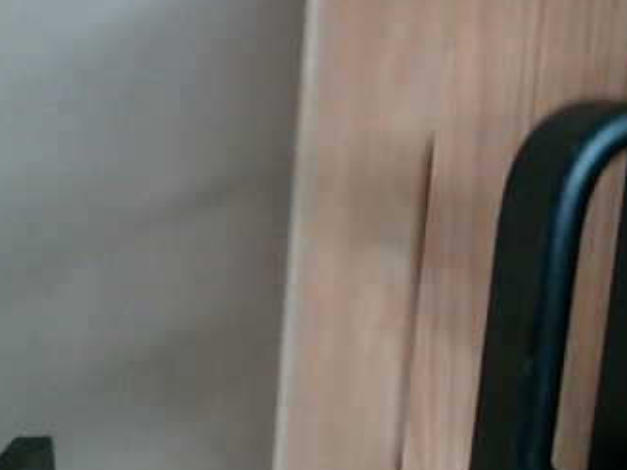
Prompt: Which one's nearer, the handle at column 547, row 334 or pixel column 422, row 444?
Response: The handle at column 547, row 334

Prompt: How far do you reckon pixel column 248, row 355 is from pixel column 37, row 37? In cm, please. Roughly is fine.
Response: 18 centimetres

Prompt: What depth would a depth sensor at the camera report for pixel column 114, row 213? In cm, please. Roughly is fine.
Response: 34 centimetres

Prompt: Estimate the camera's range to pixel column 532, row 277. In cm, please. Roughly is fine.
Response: 11 centimetres

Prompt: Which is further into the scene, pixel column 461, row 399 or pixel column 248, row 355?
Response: Pixel column 248, row 355

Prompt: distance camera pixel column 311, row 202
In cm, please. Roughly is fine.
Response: 34 centimetres

